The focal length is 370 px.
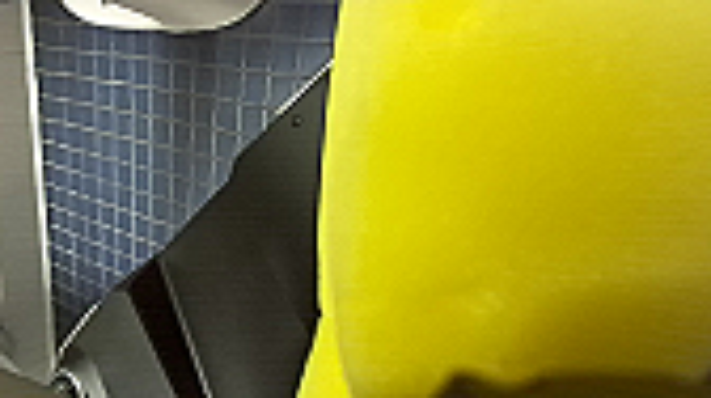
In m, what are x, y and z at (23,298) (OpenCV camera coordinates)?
(-0.814, 0.243, 0.926)

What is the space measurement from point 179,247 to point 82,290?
700mm

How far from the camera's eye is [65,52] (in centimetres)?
76.4

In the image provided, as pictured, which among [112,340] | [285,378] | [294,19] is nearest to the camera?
[285,378]

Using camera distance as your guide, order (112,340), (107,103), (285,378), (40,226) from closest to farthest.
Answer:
(285,378) → (112,340) → (107,103) → (40,226)

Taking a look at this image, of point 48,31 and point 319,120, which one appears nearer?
point 319,120

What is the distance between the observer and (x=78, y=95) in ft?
2.537

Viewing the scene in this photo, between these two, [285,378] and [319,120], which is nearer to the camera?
[319,120]

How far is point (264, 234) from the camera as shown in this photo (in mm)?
317

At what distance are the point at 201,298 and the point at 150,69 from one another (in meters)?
0.491

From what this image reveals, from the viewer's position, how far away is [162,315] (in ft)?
1.343

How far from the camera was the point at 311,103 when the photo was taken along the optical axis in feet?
0.837

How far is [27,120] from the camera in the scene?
856mm

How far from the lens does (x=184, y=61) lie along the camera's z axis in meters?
0.634

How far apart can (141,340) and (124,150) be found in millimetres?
489

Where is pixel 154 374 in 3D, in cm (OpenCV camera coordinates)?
(-20.4, 18.4, 39.3)

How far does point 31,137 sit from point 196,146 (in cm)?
52.2

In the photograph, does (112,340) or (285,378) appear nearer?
(285,378)

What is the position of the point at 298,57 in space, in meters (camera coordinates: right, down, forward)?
(-0.070, -0.215, 0.547)

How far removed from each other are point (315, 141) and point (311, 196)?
0.040 metres

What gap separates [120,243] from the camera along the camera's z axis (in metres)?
0.809

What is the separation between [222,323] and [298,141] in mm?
214

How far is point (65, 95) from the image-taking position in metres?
0.791
